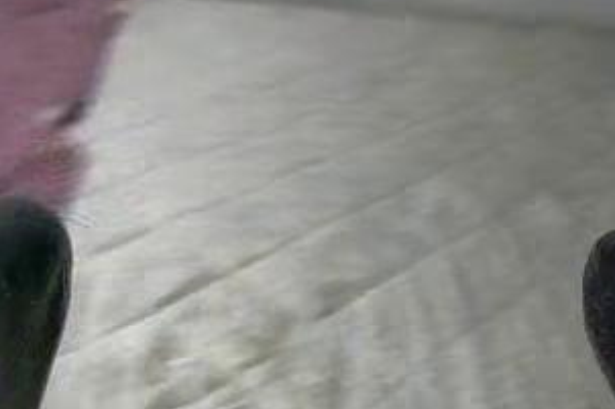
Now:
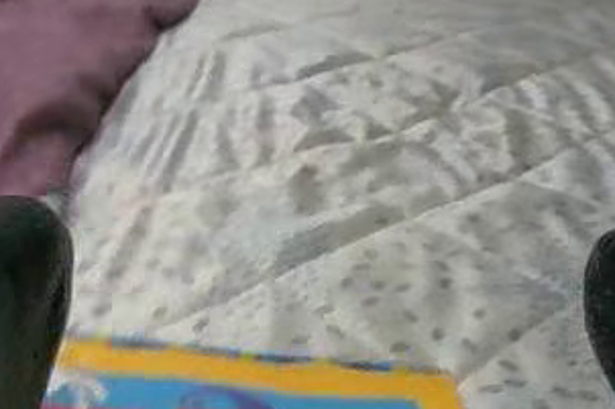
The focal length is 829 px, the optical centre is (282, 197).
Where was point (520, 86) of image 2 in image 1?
[349, 311]
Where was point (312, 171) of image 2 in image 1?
out of view
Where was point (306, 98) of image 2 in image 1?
[150, 347]
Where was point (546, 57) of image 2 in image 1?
[382, 264]
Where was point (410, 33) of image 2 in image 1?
[263, 234]
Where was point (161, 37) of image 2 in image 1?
hidden
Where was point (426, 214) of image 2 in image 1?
out of view
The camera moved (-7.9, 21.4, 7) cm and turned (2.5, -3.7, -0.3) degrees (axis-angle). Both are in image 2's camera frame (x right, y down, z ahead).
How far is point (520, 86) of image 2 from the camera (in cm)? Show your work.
In image 1: (349, 311)
Lens distortion: small
Without the rotation = (349, 311) rotated by (-2.5, 3.7, 0.3) degrees = (403, 350)
Shift in y = 350 - 86 = 264 px
Pixels from centre = 350 - 197 = 153 px
Depth = (focal length * move down - pixels from centre * move ahead) / shift = (829 * 21.4 - 153 * 7) / 264 = (17740.6 - 1071) / 264 = 16669.6 / 264 = 63.1 cm
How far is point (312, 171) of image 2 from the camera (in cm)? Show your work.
In image 1: out of view, so can't triangulate
Depth ≈ 48.0 cm
